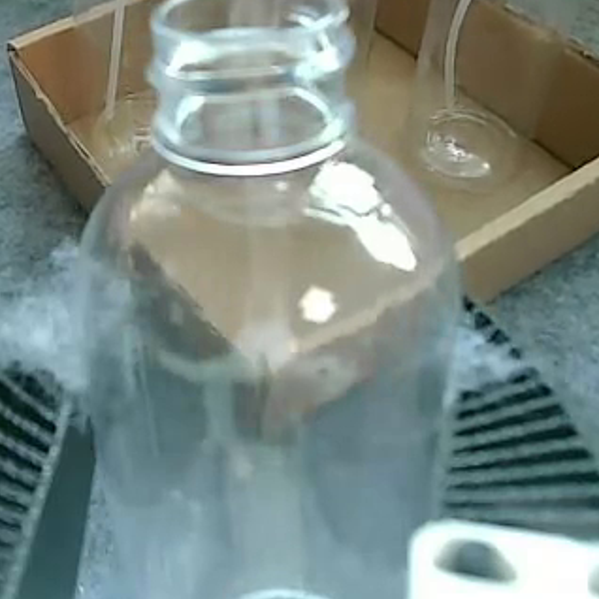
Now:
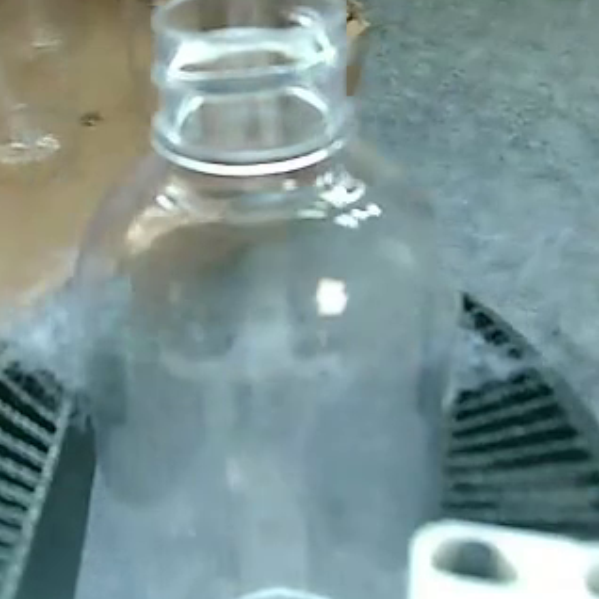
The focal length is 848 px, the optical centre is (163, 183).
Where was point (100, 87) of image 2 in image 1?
[366, 128]
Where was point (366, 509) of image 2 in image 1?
moved
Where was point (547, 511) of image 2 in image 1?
on the gripper
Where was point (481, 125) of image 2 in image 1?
out of view
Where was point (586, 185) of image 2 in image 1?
out of view
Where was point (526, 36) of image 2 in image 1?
out of view
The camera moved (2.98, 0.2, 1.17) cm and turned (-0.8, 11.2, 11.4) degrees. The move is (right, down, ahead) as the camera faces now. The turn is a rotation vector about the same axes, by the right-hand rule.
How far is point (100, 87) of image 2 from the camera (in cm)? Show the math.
Same point in image 1: (366, 128)
Lens distortion: small
Without the rotation = (366, 128) rotated by (0.8, -11.2, -11.4) degrees = (182, 96)
Disparity in x = 182 - 100 = 82 px
Pixels from centre = 182 - 163 = 19 px
Depth = (focal length * move right - pixels from centre * move ahead) / disparity = (848 * 2.98 - 19 * 1.17) / 82 = (2527.04 - 22.23) / 82 = 2504.81 / 82 = 30.5 cm
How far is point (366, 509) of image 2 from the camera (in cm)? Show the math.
Same point in image 1: it moved, so can't triangulate
Estimated depth ≈ 10.2 cm
